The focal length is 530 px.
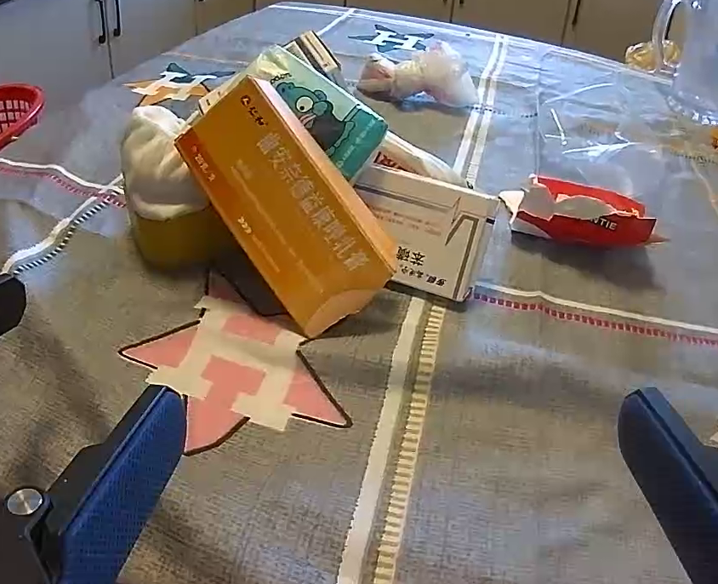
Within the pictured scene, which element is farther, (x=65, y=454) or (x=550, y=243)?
(x=550, y=243)

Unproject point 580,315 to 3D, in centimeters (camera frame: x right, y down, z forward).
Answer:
(11.1, 1.3, 24.6)

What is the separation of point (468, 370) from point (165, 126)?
0.181 metres

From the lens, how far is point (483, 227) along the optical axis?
0.776 feet

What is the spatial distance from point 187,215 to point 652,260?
26.5cm

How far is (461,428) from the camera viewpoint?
197 mm

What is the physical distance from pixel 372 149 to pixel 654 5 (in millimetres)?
1568

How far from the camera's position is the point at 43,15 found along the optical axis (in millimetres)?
859

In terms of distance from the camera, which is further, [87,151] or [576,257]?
[87,151]

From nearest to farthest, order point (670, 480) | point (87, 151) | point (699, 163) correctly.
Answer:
point (670, 480)
point (87, 151)
point (699, 163)

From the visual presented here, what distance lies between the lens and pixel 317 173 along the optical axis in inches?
8.24

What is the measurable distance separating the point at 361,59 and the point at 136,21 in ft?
3.262

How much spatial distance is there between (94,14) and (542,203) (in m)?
1.206

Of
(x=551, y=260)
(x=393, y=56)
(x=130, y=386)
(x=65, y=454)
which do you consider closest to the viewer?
(x=65, y=454)

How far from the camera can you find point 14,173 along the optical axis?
1.019 ft

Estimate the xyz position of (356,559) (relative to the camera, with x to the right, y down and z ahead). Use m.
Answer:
(-0.002, 0.087, 0.154)

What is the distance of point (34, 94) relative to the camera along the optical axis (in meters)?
0.409

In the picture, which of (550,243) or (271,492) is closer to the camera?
(271,492)

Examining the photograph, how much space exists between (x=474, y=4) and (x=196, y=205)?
1.549m

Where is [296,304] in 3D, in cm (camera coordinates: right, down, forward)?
(-2.7, 0.5, 22.1)

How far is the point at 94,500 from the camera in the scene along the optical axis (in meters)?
0.074

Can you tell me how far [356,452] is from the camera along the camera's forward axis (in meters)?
0.188

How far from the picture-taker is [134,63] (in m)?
1.220
